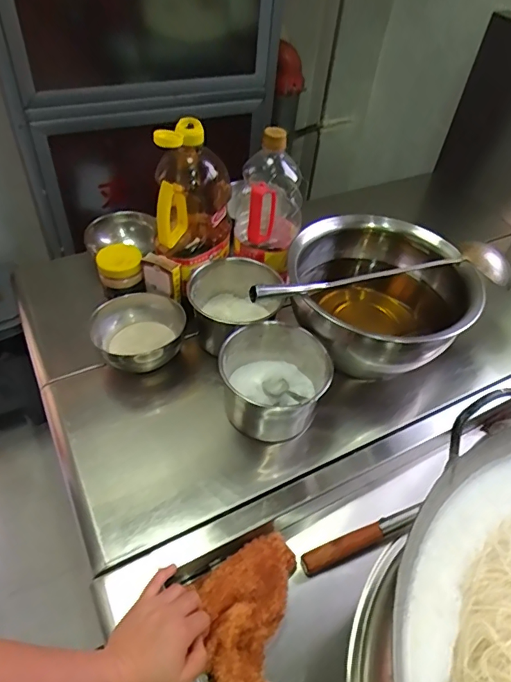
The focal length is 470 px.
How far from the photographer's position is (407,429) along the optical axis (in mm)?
678

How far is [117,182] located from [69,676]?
1.11 metres

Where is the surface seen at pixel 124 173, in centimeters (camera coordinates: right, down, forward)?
(-34.2, -44.0, 122.1)

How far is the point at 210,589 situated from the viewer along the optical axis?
53.4 cm

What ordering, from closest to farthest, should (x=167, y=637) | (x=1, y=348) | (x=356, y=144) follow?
(x=167, y=637) < (x=1, y=348) < (x=356, y=144)

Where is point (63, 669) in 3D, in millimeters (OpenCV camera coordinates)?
(-160, 275, 390)

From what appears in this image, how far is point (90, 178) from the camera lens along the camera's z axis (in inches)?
46.65

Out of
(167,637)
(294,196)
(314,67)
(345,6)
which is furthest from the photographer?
(314,67)

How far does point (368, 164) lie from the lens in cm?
153.0

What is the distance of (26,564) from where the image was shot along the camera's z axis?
47.38 inches

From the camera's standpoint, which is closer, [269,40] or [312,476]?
[312,476]

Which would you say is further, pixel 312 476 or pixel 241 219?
pixel 241 219

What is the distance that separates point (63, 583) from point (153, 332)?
0.84m

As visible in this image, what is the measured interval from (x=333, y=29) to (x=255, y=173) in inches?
33.03

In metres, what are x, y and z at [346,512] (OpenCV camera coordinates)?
(0.170, 0.319, 0.866)

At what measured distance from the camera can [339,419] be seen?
807 millimetres

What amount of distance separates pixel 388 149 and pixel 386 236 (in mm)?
891

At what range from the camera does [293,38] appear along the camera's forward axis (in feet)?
4.24

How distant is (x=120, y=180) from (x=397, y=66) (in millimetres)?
868

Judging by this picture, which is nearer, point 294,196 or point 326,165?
point 294,196

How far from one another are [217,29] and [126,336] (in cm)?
88.8

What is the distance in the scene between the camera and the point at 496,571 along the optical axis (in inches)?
16.94

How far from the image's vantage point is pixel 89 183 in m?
1.20
